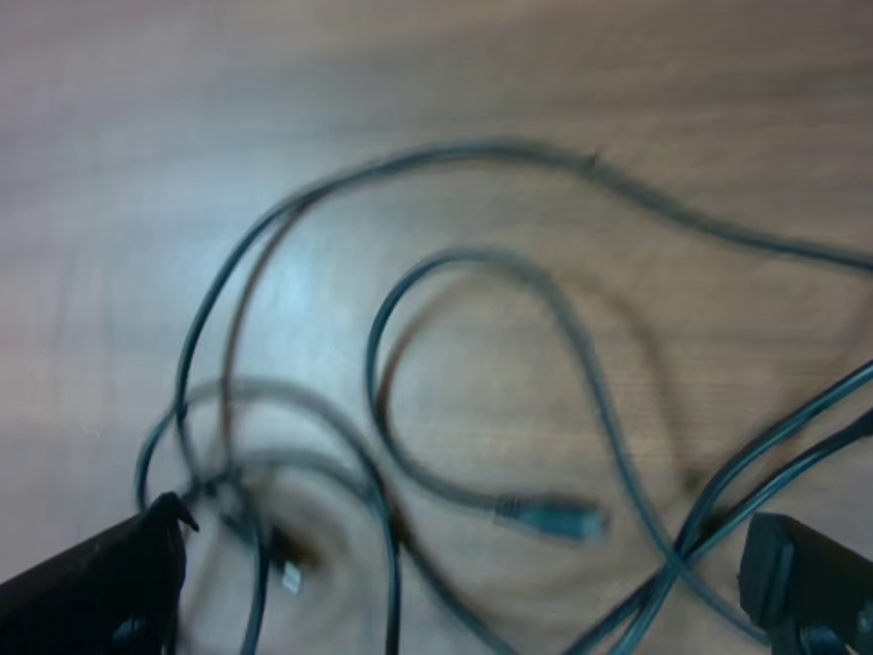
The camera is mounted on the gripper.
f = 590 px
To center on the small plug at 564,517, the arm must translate right.
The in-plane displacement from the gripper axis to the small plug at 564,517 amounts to 3.8 cm right and 10.6 cm down.
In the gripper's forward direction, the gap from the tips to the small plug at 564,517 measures 12.2 cm.
